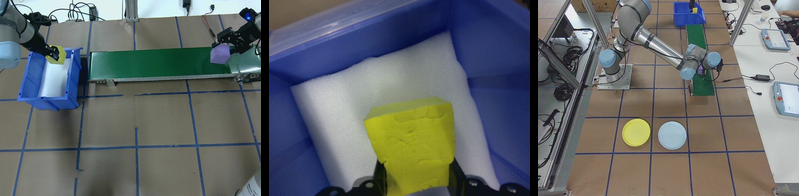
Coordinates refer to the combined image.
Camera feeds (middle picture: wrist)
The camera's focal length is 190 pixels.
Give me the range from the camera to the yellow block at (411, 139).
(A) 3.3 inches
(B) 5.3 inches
B
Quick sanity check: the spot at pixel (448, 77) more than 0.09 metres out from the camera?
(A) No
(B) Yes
B
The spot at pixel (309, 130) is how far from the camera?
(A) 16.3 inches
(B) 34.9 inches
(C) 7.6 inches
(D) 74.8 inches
C
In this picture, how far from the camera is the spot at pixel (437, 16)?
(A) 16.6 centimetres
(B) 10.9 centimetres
A
